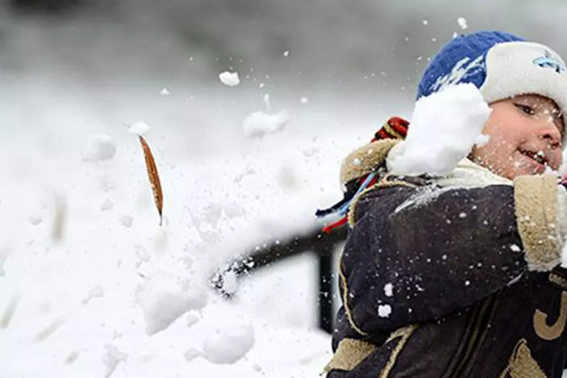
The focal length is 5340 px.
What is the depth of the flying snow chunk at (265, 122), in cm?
654.1
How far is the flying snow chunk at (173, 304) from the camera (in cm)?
652.7
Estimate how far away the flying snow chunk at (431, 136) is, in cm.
619.9
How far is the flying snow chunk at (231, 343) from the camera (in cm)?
661.5
